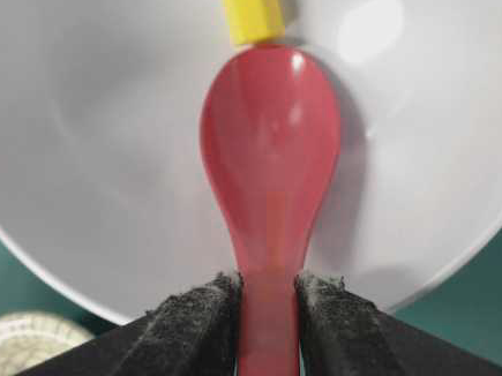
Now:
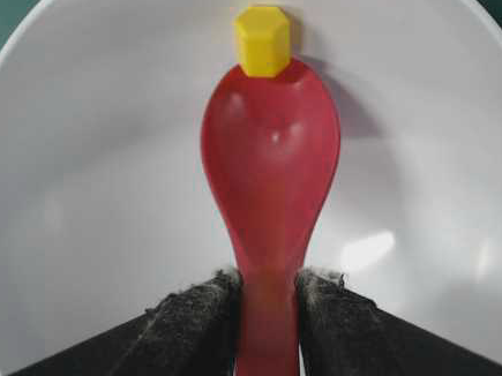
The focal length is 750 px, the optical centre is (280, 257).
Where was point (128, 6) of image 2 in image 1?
out of view
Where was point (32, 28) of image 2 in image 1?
out of view
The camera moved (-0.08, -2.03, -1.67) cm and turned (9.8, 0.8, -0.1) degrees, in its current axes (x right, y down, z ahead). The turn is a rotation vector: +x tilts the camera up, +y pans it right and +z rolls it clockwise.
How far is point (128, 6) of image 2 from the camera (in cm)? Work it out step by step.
In image 1: out of view, so can't triangulate
Estimated depth ≈ 20.0 cm
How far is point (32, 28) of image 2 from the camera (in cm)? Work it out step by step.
In image 1: out of view, so can't triangulate
Estimated depth ≈ 19.4 cm
